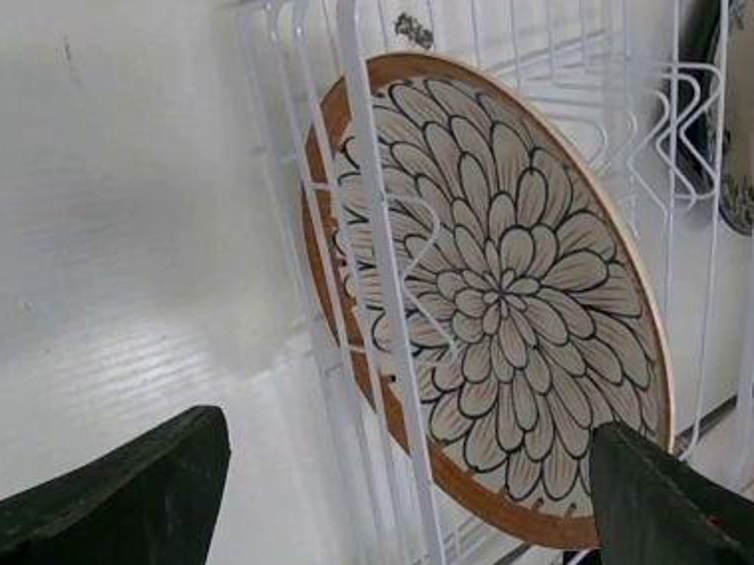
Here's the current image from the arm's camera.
Give the distance from the end effector fingertips to the brown-and-white radial-patterned plate near (530, 313). I need it in m. Format: JSON -> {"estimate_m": 0.171}
Q: how far are the fingertips from the rack near (569, 10) (m)? Format: JSON -> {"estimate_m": 0.403}
